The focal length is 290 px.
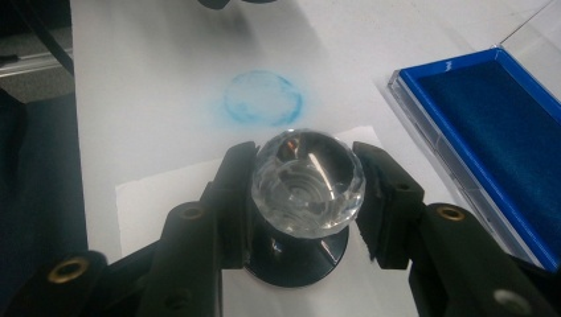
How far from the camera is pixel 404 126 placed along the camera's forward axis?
0.18 meters

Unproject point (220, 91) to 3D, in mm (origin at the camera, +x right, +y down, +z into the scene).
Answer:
(-37, -42, 181)

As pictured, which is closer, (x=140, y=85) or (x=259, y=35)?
(x=140, y=85)

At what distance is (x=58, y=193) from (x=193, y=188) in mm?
98

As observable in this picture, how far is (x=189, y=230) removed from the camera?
66mm

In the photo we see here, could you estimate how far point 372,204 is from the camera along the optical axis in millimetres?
86

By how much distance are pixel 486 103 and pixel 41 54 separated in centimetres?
128.8

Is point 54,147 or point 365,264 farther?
point 54,147

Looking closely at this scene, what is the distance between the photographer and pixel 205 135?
0.539 ft

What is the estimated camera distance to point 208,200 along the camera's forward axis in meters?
0.08

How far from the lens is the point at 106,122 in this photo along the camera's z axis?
0.16 m

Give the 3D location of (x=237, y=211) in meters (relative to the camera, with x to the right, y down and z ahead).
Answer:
(-0.011, 0.014, 0.076)

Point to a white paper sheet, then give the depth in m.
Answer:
(159, 188), 0.147 m

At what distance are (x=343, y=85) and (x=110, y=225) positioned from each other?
157 mm

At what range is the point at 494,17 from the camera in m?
0.24

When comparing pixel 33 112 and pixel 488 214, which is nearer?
pixel 488 214

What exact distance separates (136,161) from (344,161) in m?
0.12

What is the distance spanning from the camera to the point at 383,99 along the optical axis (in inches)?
7.42
